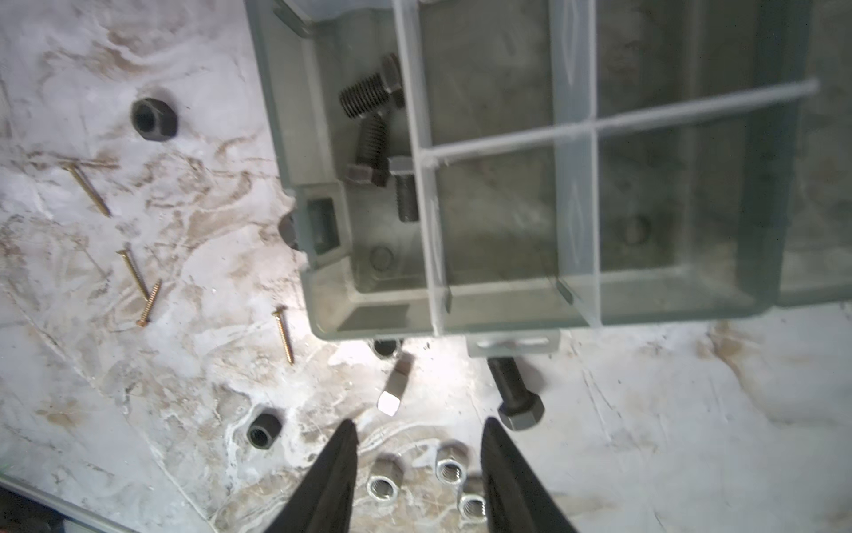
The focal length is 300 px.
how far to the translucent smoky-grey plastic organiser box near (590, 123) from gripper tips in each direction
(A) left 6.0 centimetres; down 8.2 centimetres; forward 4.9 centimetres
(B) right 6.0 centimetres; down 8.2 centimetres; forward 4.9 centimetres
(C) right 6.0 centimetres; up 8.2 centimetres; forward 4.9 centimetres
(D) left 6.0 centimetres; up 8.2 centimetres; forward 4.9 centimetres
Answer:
(C)
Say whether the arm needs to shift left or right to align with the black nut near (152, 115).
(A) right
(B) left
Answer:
(B)
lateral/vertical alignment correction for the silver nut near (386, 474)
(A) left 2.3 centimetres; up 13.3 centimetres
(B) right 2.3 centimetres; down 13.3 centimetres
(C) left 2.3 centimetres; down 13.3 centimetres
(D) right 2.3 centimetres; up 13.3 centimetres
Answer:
(C)
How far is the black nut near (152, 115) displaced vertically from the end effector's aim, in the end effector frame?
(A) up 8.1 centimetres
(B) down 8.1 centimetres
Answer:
(A)
